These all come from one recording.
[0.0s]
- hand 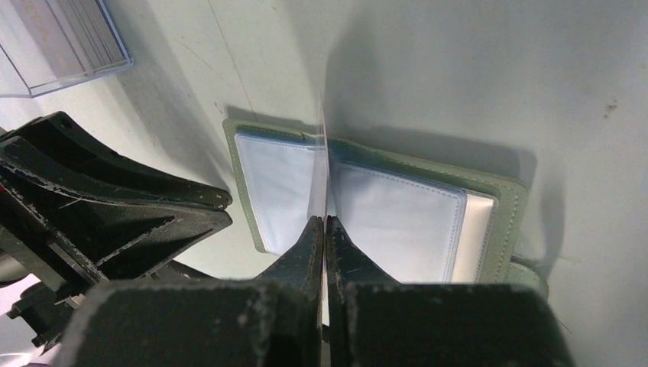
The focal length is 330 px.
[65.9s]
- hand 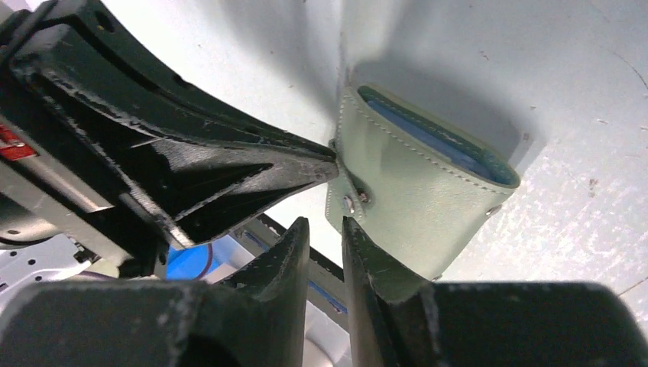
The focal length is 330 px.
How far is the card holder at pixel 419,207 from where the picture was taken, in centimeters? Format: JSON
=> {"value_cm": 14.2}
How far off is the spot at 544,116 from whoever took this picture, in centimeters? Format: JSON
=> {"value_cm": 10.3}
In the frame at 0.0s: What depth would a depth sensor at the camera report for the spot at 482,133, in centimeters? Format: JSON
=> {"value_cm": 11.7}
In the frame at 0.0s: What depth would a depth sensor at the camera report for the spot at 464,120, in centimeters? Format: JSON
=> {"value_cm": 11.9}
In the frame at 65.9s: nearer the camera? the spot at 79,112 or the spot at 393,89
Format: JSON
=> {"value": "spot at 79,112"}
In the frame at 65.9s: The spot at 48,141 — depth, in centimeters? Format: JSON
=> {"value_cm": 9.5}
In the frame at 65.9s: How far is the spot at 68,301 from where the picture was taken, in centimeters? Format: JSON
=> {"value_cm": 3.3}
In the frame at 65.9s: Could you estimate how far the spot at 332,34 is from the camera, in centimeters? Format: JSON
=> {"value_cm": 13.8}
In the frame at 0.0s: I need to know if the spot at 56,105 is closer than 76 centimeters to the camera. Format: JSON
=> {"value": true}
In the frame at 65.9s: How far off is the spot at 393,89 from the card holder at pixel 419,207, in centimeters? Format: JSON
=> {"value_cm": 5.1}
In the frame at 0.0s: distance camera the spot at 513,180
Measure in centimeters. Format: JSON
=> {"value_cm": 11.6}
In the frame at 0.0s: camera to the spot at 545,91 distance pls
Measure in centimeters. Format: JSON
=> {"value_cm": 10.0}
